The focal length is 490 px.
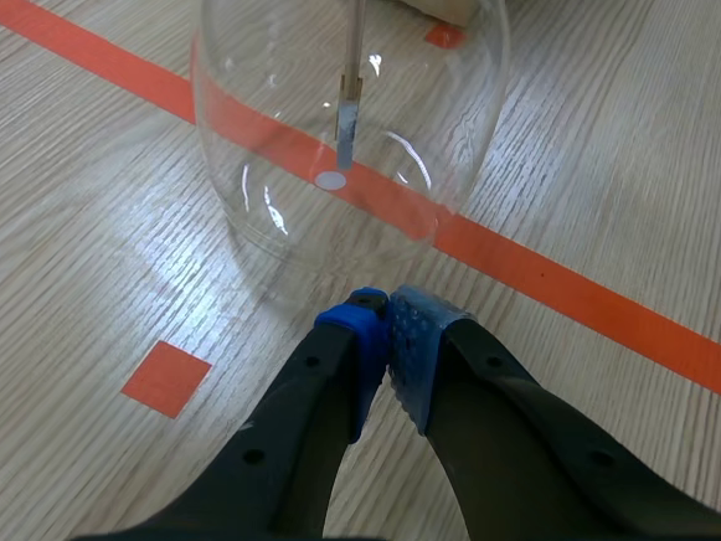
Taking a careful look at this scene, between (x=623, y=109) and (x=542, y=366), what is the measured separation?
0.145 metres

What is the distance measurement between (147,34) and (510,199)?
0.182 metres

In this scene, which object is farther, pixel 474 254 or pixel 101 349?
pixel 474 254

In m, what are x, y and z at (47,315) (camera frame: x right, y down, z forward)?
(-0.102, 0.015, 0.155)

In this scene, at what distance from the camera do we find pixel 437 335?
0.333ft

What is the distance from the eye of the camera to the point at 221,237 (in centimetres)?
17.7

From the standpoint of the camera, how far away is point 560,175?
0.687 ft

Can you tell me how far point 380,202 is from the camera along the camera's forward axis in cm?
19.1

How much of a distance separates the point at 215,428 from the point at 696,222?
0.668ft

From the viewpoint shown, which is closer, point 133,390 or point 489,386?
point 489,386

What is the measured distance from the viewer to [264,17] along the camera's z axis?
242 mm

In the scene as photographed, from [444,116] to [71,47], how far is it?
0.170 meters

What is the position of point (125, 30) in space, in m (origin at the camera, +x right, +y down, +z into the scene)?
(-0.109, -0.112, 0.227)

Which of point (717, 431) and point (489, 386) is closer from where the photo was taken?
point (489, 386)

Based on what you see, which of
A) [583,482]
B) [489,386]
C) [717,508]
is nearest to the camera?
[583,482]

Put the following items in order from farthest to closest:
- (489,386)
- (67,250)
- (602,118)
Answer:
(602,118) > (67,250) > (489,386)

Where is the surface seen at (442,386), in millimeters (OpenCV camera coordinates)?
(17, 25, 103)

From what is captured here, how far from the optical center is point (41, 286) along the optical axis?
0.160 meters

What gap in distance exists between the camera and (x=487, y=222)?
0.192 meters

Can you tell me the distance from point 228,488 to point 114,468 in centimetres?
9.5

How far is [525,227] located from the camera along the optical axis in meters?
0.193

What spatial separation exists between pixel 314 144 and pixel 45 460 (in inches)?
5.70

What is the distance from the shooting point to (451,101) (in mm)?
226
